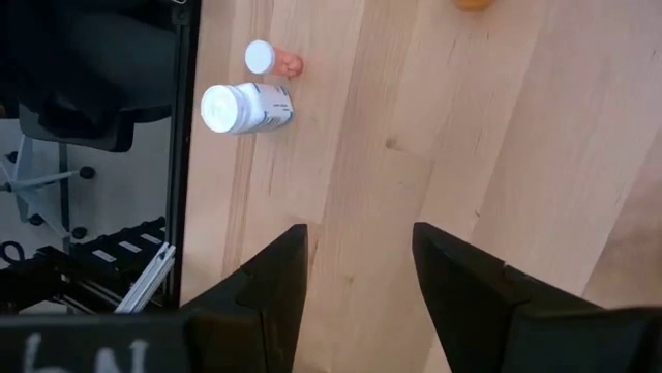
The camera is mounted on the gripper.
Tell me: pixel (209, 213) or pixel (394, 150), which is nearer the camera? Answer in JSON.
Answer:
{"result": "pixel (394, 150)"}
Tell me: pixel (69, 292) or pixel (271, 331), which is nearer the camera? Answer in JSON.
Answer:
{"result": "pixel (271, 331)"}
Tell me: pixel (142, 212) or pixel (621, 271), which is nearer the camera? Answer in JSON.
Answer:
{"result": "pixel (621, 271)"}
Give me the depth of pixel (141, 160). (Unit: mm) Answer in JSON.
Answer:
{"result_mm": 1621}
